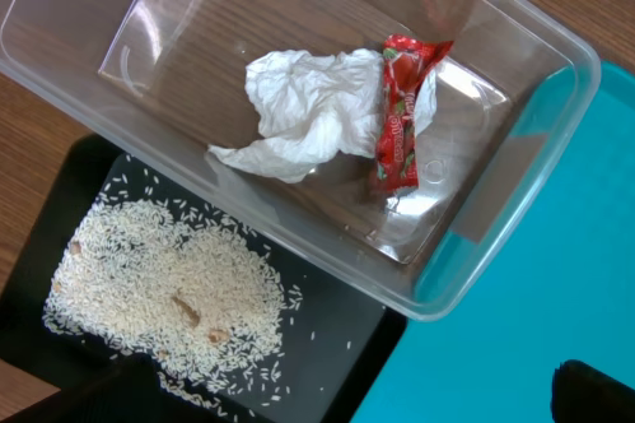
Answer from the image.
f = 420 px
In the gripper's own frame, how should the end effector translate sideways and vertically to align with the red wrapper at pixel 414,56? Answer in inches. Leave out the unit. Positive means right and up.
1.6, 2.1
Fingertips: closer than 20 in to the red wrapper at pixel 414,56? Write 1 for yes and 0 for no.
1
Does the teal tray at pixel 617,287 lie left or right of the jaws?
right
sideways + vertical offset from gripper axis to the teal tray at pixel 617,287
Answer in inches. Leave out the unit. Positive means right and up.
8.6, -4.8
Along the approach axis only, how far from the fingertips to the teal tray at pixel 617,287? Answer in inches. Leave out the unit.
8.6
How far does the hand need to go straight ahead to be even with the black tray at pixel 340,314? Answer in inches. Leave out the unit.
8.1
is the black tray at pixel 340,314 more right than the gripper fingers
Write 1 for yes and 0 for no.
0
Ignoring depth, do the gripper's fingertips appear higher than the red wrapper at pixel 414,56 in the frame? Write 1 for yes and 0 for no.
0
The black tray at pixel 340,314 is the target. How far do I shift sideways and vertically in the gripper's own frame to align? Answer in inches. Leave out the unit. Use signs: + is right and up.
-0.6, -5.5
